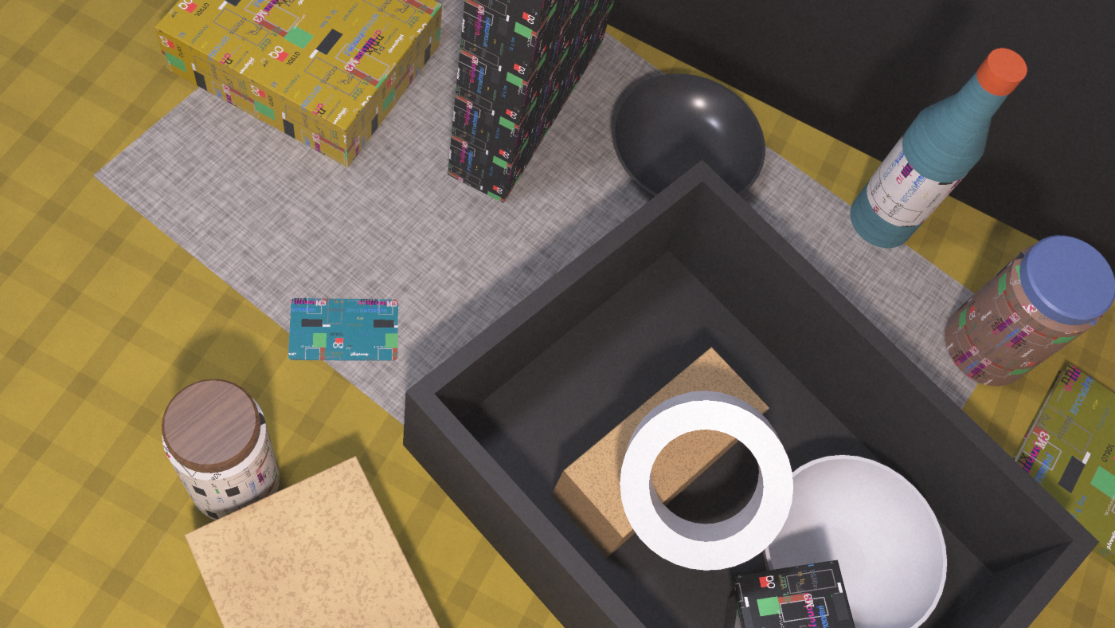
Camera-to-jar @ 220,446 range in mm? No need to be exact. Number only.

727

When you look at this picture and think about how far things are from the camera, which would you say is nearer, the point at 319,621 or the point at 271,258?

point at 319,621

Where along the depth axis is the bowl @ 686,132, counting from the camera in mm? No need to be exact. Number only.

1041

